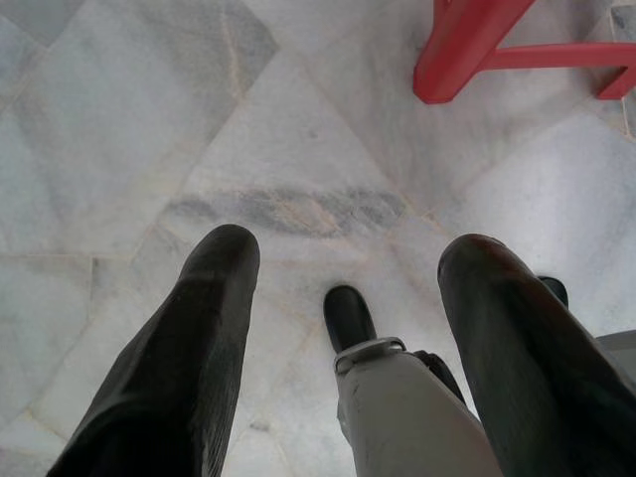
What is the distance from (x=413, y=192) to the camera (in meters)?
0.643

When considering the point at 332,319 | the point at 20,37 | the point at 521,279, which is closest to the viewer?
the point at 521,279

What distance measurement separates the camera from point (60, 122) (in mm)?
678

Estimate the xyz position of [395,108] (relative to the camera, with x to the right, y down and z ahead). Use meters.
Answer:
(0.119, -0.207, 0.646)

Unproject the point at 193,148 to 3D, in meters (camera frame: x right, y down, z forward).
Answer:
(-0.210, -0.147, 0.662)

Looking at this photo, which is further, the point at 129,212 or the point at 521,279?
the point at 129,212

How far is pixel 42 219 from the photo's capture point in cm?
67.7

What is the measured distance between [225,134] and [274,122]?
84 millimetres

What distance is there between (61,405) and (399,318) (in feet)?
1.913

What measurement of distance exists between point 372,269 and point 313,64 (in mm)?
347

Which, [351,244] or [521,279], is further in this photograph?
[351,244]

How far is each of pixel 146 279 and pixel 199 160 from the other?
8.48 inches

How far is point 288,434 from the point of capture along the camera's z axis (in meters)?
0.645

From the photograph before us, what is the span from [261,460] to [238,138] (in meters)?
0.524

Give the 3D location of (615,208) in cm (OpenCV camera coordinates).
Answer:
(46.8, -4.7, 63.3)

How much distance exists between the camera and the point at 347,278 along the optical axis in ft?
2.116

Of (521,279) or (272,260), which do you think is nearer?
(521,279)

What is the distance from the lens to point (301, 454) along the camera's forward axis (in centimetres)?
64.4

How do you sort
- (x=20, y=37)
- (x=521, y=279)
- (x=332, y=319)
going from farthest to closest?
(x=20, y=37) → (x=332, y=319) → (x=521, y=279)

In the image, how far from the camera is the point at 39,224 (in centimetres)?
67.7

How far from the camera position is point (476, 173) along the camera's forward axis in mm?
640

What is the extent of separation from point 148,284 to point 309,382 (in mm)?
308

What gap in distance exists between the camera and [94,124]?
674mm
